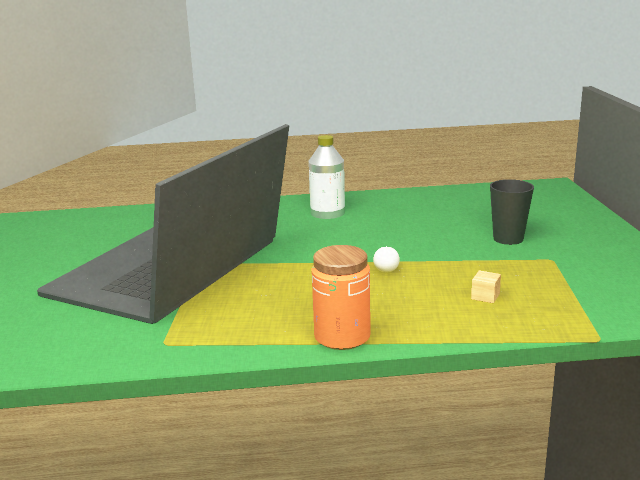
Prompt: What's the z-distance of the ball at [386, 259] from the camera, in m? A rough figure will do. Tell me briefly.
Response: Around 1.2 m.

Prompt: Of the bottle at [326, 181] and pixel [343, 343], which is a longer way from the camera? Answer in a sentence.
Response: The bottle at [326, 181] sits farther back.

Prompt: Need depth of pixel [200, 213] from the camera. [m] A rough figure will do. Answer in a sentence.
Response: That's 1.1 m.

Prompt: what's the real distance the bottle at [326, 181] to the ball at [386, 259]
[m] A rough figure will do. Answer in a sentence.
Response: That's roughly 0.3 m.

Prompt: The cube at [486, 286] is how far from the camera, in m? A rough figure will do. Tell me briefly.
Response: Approximately 1.1 m.

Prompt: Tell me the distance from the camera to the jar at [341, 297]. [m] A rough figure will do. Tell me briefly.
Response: Maybe 1.0 m.

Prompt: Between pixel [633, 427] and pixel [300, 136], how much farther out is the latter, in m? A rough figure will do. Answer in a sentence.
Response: My estimate is 4.2 m.

